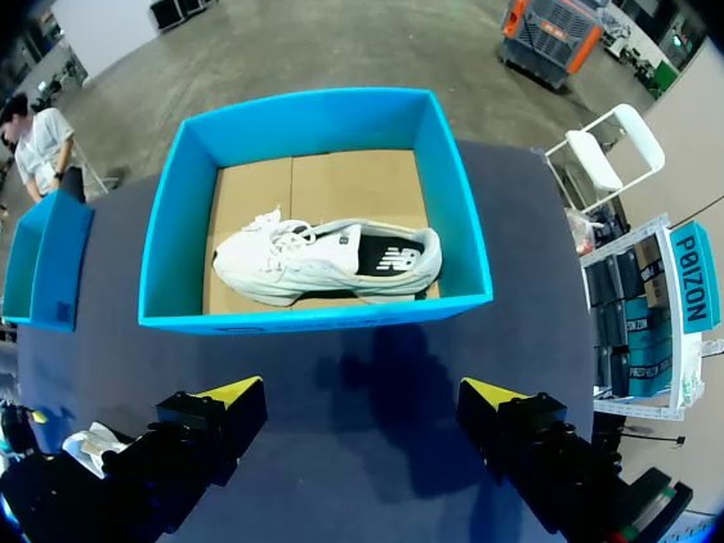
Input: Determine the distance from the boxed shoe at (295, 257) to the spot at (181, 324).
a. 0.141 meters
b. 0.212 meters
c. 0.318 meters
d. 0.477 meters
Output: a
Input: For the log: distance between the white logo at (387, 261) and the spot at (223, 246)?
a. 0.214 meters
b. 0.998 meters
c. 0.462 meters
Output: a
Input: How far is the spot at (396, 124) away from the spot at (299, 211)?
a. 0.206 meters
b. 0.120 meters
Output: a
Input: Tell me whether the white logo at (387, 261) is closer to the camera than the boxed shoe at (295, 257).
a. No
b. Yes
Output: a
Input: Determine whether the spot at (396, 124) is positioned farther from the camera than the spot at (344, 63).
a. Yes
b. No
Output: b
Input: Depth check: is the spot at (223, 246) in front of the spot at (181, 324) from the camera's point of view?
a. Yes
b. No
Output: b
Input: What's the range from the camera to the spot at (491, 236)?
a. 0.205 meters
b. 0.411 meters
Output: b
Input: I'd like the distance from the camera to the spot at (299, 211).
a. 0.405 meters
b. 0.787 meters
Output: a
